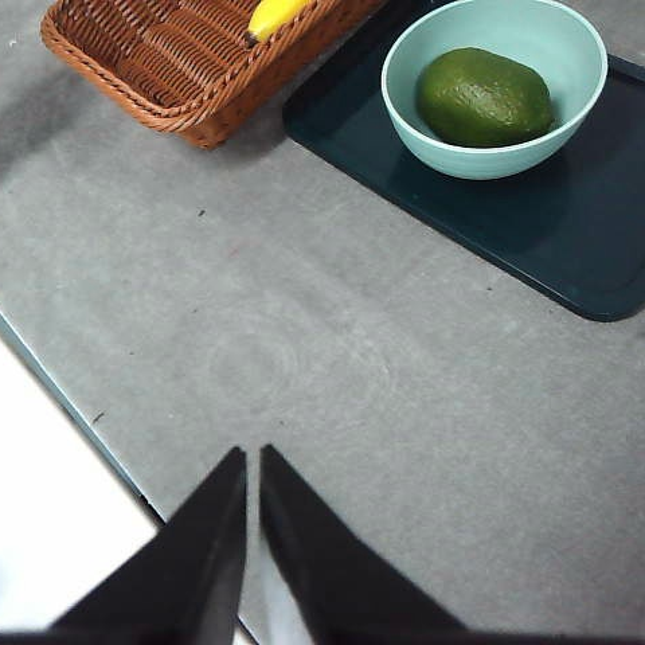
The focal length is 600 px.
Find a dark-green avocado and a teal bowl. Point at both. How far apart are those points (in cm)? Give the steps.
Dark-green avocado: at (484, 98), depth ≈ 34.5 cm
Teal bowl: at (491, 151), depth ≈ 32.4 cm
Gap in the image plane ≈ 3.6 cm
Depth gap = 34.5 - 32.4 = 2.1 cm
Distance = √(gap in the image plane² + depth gap²) = √(3.6² + 2.1²) = 4.2 cm
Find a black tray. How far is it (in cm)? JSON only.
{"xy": [575, 229], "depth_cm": 35.1}
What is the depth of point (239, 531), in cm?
10.2
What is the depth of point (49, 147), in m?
0.499
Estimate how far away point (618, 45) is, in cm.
40.2
